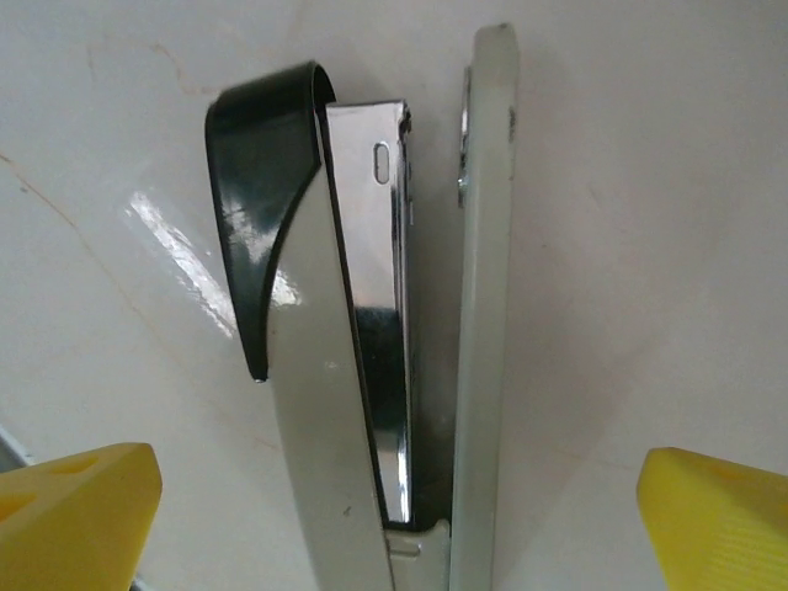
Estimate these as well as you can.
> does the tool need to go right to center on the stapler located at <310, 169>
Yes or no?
no
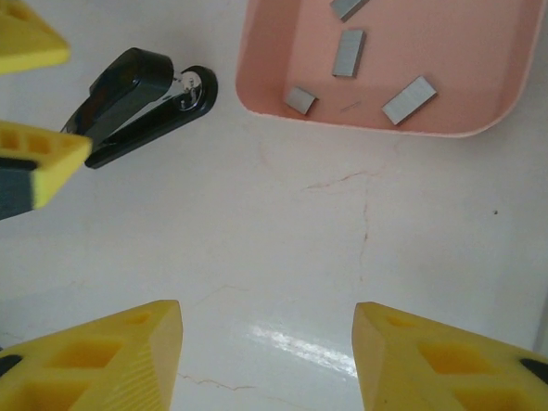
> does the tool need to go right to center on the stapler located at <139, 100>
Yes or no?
no
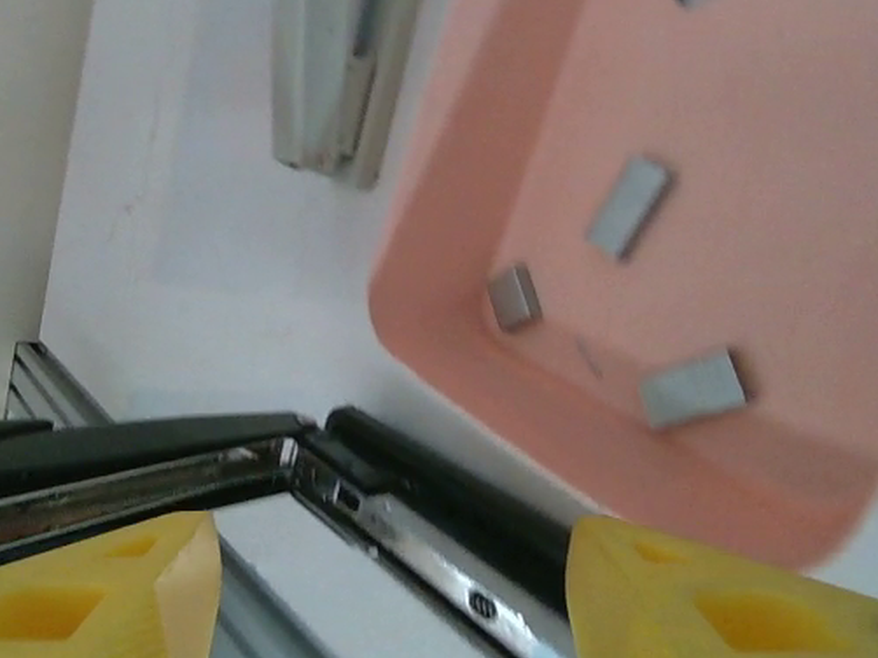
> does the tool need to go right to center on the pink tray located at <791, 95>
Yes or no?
yes
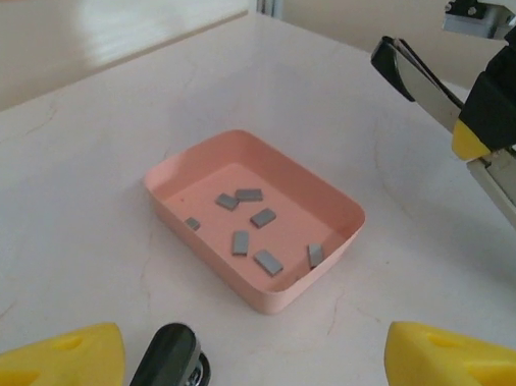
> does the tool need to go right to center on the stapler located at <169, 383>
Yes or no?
no
